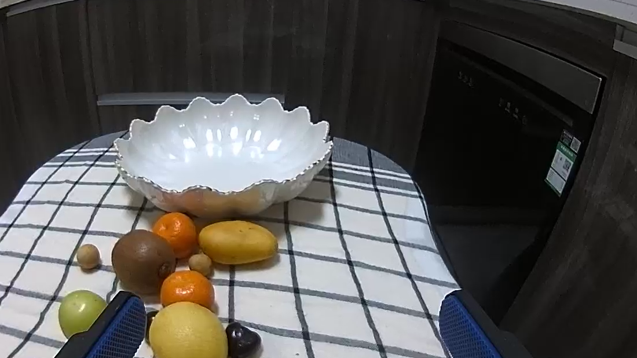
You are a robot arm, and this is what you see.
Which of these is closer to the viewer: the checked cloth or the white scalloped bowl?
The checked cloth.
What depth would a depth sensor at the camera report for the dishwasher in inches?
21 inches.
How far apart are the mango at x=238, y=241 and the dark fruit at x=242, y=342 in real space, point to point in inches?
4 inches.
The mango: how wide in inches?
2 inches.
Guess how far the dark fruit at x=242, y=342 is from the lens. Report lengths in inches.
10 inches.
Out of the kiwi and the lemon, which is closer in?
The lemon.
How much is the distance from the kiwi at x=142, y=262 to the white scalloped bowl at x=222, y=151 in inches?
11 inches.
